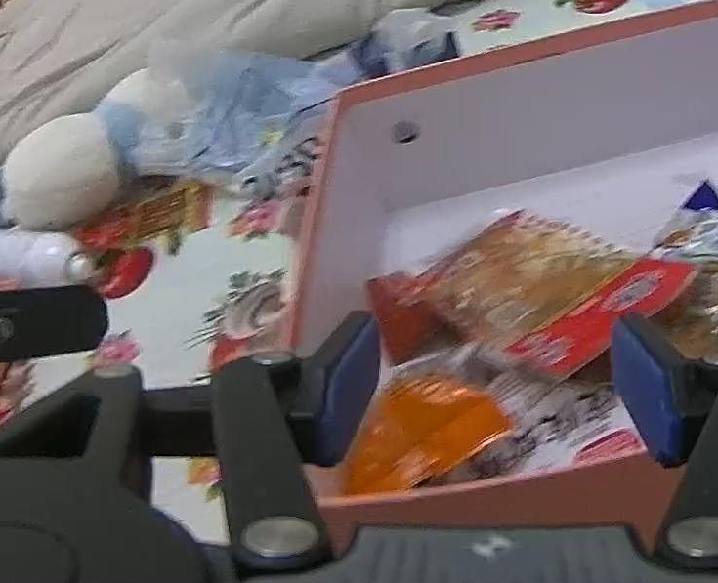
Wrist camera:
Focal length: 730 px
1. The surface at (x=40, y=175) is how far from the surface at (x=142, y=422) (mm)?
about 638 mm
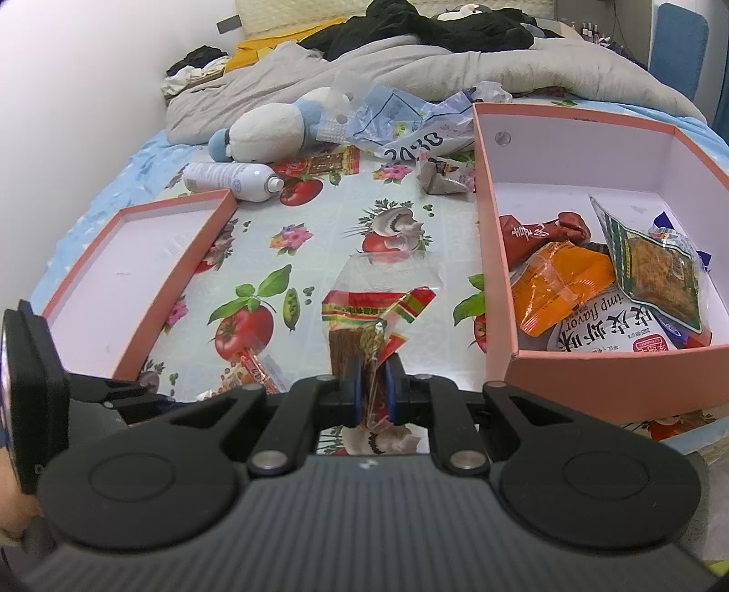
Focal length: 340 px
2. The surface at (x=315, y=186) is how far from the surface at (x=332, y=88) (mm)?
about 191 mm
